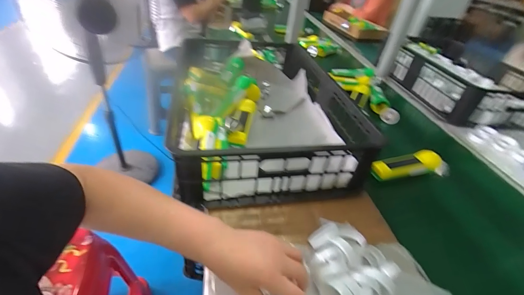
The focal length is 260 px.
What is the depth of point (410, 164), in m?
0.600
